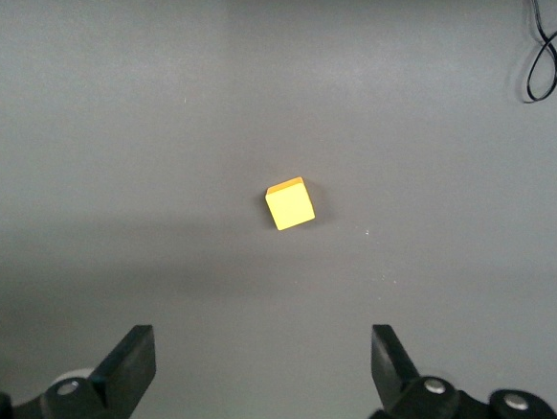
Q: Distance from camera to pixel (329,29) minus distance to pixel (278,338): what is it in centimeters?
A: -11.2
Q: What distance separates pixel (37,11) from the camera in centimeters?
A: 46.7
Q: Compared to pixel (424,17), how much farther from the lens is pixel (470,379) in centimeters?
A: 12.8
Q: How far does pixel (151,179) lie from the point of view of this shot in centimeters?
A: 51.8
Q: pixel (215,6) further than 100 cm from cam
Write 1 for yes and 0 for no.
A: 0
